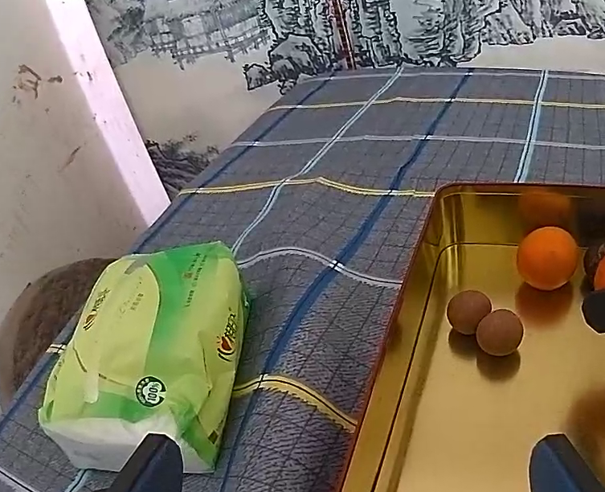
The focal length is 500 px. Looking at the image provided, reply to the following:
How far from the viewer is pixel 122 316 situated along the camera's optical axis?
253 mm

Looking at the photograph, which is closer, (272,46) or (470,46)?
(470,46)

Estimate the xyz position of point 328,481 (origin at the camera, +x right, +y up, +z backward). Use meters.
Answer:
(0.010, -0.105, -0.204)

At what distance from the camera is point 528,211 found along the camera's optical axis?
29.2cm

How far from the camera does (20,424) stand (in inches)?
11.80

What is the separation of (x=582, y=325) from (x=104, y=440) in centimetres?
26.6

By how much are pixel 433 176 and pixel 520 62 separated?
0.455 metres

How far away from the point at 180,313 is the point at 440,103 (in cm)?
42.0

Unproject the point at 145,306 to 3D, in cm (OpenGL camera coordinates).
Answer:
(-8.6, -3.1, -25.9)

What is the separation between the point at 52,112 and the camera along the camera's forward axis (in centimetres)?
92.0

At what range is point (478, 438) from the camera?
0.211 meters

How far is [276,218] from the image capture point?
1.320 feet

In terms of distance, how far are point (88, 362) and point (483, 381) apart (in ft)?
0.678

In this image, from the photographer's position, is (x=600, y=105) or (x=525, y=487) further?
(x=600, y=105)

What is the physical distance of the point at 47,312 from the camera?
821 mm

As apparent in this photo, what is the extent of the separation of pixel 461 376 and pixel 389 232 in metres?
0.145

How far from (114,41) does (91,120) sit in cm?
19.5

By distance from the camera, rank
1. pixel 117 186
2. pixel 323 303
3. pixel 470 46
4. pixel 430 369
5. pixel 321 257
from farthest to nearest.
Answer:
pixel 117 186
pixel 470 46
pixel 321 257
pixel 323 303
pixel 430 369

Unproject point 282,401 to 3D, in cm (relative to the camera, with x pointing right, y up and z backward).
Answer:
(-1.1, -7.5, -23.2)

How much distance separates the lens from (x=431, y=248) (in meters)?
0.286

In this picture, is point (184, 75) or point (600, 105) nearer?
point (600, 105)

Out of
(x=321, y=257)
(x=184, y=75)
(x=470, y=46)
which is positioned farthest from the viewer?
(x=184, y=75)

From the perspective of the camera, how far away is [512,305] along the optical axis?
0.892 ft
